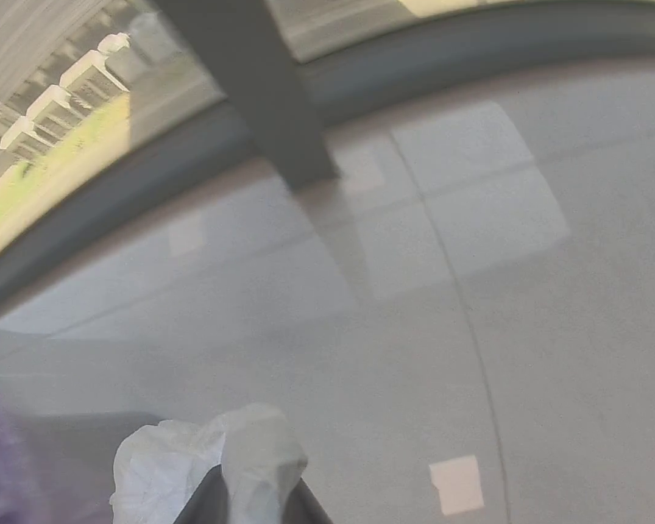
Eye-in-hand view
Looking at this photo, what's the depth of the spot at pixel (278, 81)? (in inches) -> 8.8in.
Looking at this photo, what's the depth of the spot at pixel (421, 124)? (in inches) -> 15.7in.
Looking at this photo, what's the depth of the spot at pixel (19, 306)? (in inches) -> 18.9in.
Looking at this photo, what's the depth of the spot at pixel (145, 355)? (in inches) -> 15.3in.
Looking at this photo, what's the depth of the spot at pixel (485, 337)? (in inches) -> 12.8in.
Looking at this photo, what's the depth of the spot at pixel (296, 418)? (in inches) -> 13.2in.
